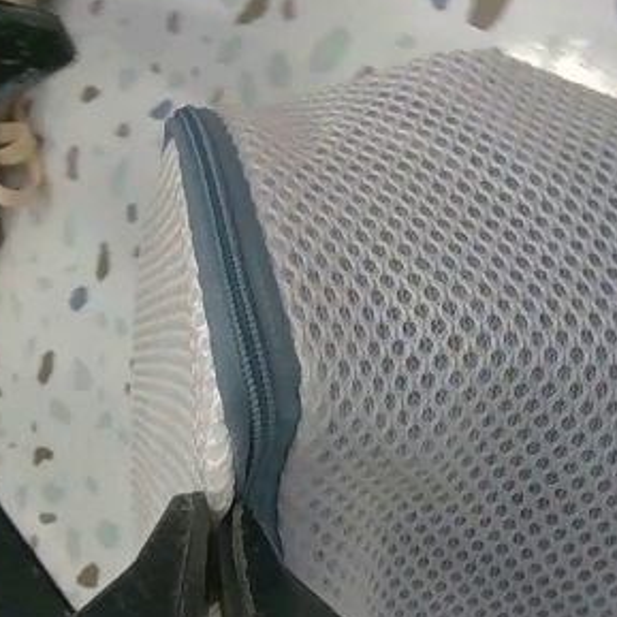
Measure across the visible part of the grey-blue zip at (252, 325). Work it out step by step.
Physical span: about 1.3 cm
Endpoints: (210, 334), (287, 319)
Span in the image = sqrt((287 - 210)^2 + (334 - 319)^2) = 78 px
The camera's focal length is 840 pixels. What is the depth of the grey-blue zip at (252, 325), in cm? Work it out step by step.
Distance = focal length * physical span / span in the image = 840 * 1.3 / 78 = 14.0 cm
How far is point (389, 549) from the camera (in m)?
0.143
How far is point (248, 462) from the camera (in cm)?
13.5
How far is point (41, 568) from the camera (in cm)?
45.2
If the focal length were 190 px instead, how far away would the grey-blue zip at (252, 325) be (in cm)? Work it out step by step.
Distance = focal length * physical span / span in the image = 190 * 1.3 / 78 = 3.2 cm
